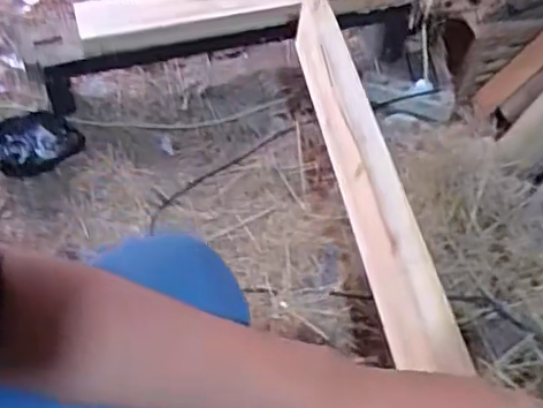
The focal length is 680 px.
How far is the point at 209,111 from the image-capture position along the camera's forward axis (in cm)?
145.7

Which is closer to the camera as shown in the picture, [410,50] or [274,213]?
[274,213]

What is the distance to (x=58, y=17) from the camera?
60.48 inches

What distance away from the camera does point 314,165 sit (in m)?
1.29

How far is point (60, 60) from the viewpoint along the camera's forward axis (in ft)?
4.28

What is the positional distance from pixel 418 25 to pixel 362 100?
26.76 inches

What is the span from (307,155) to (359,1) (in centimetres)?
39.1

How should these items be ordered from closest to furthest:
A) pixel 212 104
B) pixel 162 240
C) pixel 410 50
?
pixel 162 240
pixel 212 104
pixel 410 50

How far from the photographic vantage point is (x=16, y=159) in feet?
4.06

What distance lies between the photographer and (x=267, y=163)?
1.31m

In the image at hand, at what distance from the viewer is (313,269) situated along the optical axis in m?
1.11

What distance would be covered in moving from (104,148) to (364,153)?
1.965 feet

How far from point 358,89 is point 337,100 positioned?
37 millimetres

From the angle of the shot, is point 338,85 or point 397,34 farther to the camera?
point 397,34

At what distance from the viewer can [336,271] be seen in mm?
1095

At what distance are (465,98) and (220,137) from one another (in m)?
0.56

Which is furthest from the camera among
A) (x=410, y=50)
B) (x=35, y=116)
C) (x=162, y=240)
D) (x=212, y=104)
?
(x=410, y=50)

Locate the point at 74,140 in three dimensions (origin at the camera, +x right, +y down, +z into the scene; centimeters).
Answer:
(-37.6, -12.2, 127.2)

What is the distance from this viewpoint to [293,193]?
127.2 centimetres

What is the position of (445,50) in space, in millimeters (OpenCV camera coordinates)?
(420, -371, 1654)

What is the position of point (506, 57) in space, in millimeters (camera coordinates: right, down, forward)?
(493, -308, 1442)

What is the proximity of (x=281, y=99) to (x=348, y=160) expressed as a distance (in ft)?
1.56

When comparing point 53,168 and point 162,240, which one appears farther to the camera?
point 53,168
